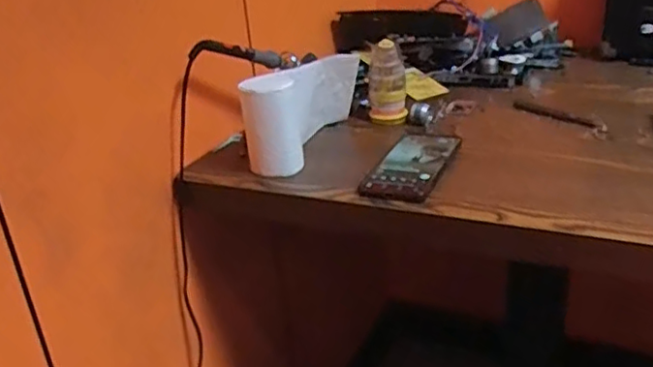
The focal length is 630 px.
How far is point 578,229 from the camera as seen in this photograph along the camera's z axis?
0.570 m

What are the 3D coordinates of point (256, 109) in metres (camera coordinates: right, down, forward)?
(-0.074, -0.078, 0.668)

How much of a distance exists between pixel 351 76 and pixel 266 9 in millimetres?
147

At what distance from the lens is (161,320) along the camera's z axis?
734 millimetres

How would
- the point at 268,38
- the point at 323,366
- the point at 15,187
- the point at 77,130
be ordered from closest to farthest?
the point at 15,187 → the point at 77,130 → the point at 268,38 → the point at 323,366

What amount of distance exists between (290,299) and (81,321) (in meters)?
0.470

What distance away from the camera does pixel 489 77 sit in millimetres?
932

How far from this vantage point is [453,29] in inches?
41.64

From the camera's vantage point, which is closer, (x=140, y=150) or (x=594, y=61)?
(x=140, y=150)

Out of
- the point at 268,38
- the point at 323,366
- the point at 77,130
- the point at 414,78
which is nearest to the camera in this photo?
the point at 77,130

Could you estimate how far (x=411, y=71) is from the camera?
3.115 ft

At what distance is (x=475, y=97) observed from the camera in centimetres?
88.1

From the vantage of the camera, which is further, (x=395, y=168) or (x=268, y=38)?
(x=268, y=38)

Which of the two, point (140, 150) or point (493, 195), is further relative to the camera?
point (140, 150)

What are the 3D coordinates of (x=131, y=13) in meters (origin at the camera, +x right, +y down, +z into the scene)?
(-0.197, -0.172, 0.637)

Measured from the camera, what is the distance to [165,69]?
71.9 cm

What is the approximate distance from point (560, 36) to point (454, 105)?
1.040 ft

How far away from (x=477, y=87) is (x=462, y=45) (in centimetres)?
14.3

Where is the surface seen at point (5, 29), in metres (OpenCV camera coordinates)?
(-0.248, -0.119, 0.489)

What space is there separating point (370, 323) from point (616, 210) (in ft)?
2.255

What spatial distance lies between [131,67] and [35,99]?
0.121m

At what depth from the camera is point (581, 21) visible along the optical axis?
40.61 inches

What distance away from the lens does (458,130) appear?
0.779 metres
